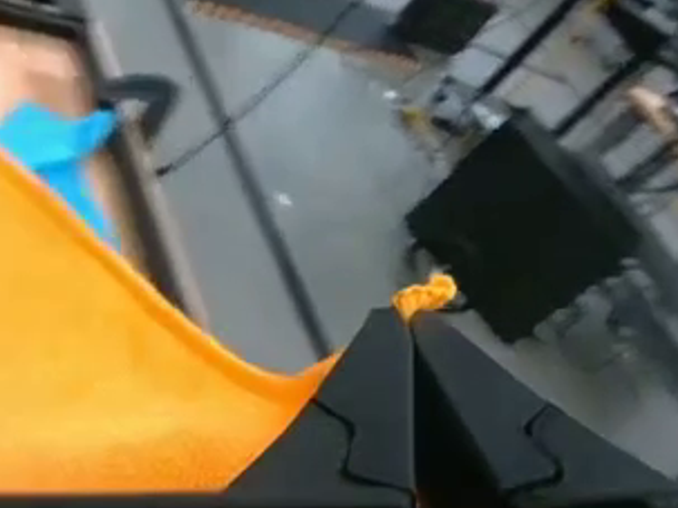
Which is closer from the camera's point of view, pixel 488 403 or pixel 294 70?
pixel 488 403

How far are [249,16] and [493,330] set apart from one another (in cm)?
161.9

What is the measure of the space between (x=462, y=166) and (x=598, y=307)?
40.56 inches

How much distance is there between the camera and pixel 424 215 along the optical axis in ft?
8.30

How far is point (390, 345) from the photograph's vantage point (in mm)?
92

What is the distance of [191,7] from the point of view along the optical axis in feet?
9.12

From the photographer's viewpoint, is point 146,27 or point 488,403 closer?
point 488,403

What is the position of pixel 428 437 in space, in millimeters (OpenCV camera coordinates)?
(11, 21, 87)

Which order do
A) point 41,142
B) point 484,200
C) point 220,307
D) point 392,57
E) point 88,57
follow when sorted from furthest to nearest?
point 392,57 → point 484,200 → point 220,307 → point 88,57 → point 41,142

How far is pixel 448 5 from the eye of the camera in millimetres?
3671

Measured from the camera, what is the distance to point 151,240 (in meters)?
0.68

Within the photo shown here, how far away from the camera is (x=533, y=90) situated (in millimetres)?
3768

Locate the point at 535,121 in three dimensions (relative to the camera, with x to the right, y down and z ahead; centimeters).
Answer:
(66.3, -44.5, 242.6)

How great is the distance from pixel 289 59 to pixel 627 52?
1393 millimetres

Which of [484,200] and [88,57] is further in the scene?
[484,200]

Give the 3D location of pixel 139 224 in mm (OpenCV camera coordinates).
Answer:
(-186, -28, 684)

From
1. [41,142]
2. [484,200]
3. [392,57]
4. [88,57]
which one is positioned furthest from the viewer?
[392,57]

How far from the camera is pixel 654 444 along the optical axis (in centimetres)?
267.3

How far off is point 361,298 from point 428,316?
7.151 feet

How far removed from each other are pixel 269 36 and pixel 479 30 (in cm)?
133.3

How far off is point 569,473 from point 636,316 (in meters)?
3.02

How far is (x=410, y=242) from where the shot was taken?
8.674 feet

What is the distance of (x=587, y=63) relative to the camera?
4212 millimetres
